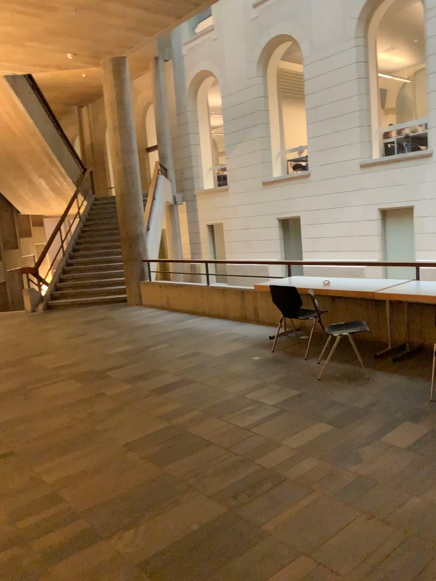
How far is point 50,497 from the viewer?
2895mm

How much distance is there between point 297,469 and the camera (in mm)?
2979

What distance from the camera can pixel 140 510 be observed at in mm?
2688

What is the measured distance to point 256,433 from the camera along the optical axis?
11.6 ft

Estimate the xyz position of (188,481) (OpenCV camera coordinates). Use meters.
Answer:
(-0.19, 1.18, 2.96)

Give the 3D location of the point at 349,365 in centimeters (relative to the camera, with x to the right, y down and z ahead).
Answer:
(132, 77, 487)

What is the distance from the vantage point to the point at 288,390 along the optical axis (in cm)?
436

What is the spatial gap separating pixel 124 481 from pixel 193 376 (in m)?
2.02

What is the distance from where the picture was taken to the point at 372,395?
4086 millimetres

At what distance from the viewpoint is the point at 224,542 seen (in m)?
2.37

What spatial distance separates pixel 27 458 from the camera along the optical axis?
3418 mm

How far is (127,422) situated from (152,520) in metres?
1.39

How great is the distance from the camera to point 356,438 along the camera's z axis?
10.9 ft

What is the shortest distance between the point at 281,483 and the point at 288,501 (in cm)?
19

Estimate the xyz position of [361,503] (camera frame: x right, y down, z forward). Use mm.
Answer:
(760, 1151, 2578)
